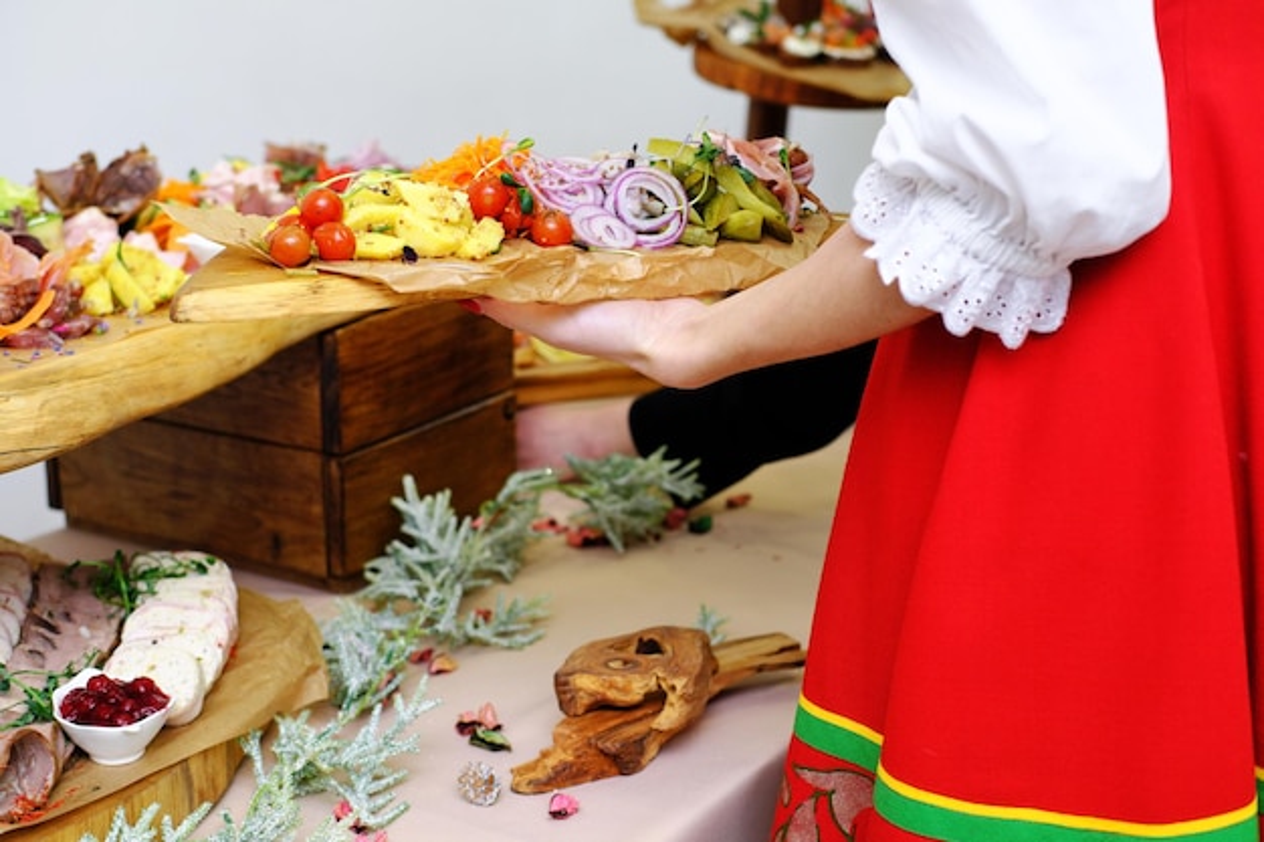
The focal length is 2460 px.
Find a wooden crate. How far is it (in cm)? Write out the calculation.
Position in the image: (311, 447)
Endpoints: (69, 519), (509, 386)
Apparent span = sqrt((509 - 69)^2 + (519 - 386)^2) = 460 px
Physical span: about 36.8 cm
Depth = focal length * physical span / apparent span = 2460 * 36.8 / 460 = 196.8 cm
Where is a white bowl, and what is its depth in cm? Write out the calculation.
Position in the image: (108, 735)
Endpoints: (53, 703), (148, 746)
Apparent span = sqrt((148 - 53)^2 + (746 - 703)^2) = 104 px
Physical span: about 6.4 cm
Depth = focal length * physical span / apparent span = 2460 * 6.4 / 104 = 151.4 cm
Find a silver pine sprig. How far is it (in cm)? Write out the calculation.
Position in the image: (481, 560)
Endpoints: (328, 657), (695, 463)
Apparent span = sqrt((695 - 328)^2 + (657 - 463)^2) = 415 px
Physical span: about 32.4 cm
Depth = focal length * physical span / apparent span = 2460 * 32.4 / 415 = 192.1 cm
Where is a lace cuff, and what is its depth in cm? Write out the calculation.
Position in the image: (958, 259)
Endpoints: (857, 194), (1059, 326)
Apparent span = sqrt((1059 - 857)^2 + (326 - 194)^2) = 241 px
Physical span: about 12.3 cm
Depth = focal length * physical span / apparent span = 2460 * 12.3 / 241 = 125.6 cm
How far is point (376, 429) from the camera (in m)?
1.950
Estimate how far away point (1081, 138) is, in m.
1.196
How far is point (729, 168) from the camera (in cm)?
164.0
